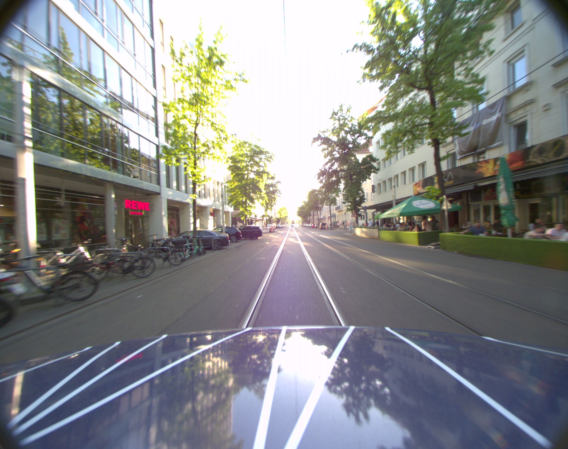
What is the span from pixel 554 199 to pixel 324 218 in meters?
68.5

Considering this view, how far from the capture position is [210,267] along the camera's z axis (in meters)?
8.72

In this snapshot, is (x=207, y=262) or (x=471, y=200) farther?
(x=471, y=200)

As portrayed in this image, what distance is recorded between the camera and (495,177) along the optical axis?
422 inches

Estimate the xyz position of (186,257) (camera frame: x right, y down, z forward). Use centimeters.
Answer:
(-513, 161, 1036)

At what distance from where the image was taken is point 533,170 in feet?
29.1

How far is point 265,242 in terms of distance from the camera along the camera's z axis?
19.7 m

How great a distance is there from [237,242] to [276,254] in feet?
35.5

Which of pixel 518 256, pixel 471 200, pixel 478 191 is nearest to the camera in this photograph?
pixel 518 256

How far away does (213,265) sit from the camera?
921 centimetres

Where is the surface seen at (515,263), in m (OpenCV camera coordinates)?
(8.07, 1.30, 7.00)

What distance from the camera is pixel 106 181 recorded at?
10.3m

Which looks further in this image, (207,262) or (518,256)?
(207,262)

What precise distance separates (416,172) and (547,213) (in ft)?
38.5

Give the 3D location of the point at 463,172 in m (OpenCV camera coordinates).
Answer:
(11.21, -3.40, 12.57)

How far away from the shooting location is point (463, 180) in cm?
1257

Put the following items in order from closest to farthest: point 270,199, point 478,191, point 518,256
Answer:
point 518,256
point 478,191
point 270,199

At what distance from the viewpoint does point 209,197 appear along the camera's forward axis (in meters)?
23.9

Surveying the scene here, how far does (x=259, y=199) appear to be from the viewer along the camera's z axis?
26.1 metres

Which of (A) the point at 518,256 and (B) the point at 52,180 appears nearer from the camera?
(A) the point at 518,256

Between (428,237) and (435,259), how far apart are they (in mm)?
4522

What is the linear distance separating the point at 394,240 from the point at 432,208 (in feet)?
10.7

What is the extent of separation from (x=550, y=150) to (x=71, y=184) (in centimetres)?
2167
